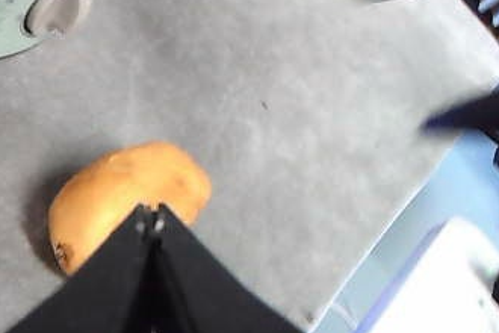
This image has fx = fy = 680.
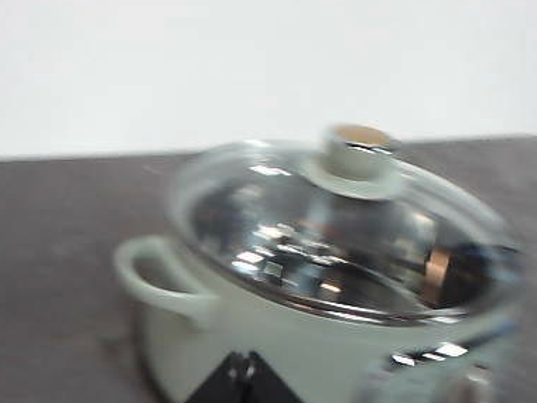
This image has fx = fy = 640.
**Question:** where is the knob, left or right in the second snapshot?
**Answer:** Right

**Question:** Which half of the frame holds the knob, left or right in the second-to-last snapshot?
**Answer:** Left

